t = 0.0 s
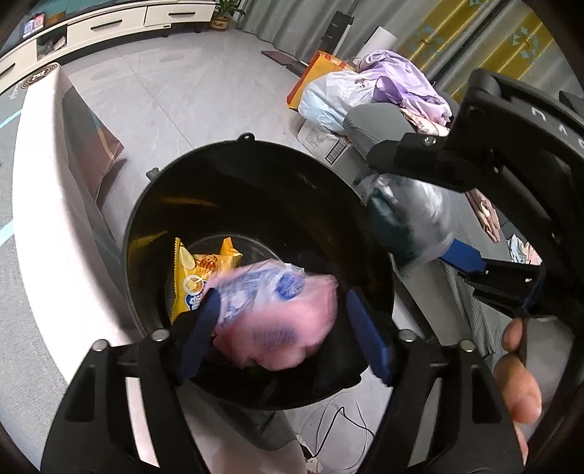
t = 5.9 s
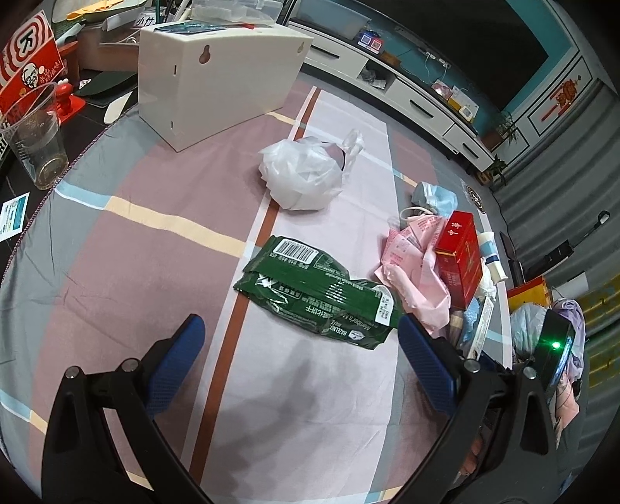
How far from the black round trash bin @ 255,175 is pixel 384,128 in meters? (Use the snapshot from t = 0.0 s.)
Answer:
0.434 m.
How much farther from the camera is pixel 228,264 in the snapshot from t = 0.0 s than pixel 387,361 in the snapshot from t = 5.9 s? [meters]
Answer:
0.062 m.
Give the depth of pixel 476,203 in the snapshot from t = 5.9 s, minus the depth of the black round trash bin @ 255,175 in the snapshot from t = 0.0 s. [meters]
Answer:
0.224 m.
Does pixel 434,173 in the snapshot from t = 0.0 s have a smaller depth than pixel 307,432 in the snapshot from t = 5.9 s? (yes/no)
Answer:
Yes.
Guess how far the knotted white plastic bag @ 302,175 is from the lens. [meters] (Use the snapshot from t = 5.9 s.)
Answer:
0.180 m.
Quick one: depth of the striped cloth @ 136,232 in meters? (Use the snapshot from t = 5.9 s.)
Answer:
0.154 m.
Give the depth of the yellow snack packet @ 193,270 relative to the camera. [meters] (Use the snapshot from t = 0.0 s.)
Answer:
0.230 m.
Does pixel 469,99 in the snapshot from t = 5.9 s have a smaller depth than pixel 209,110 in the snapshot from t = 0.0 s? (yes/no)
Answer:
No.
